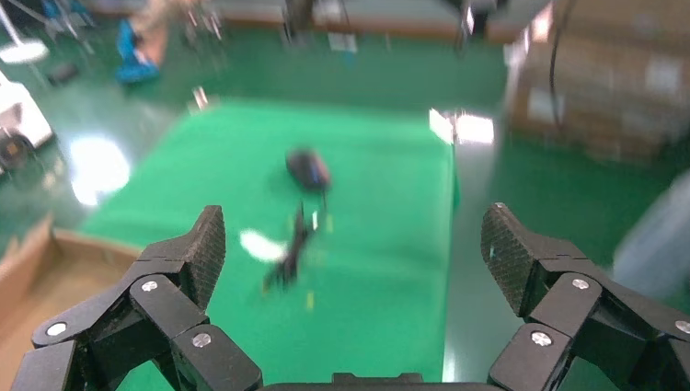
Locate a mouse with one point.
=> (309, 166)
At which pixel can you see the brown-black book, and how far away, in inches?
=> This image doesn't seem to have a brown-black book in it.
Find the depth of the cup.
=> The camera can't see the cup from here.
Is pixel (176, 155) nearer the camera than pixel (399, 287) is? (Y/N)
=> N
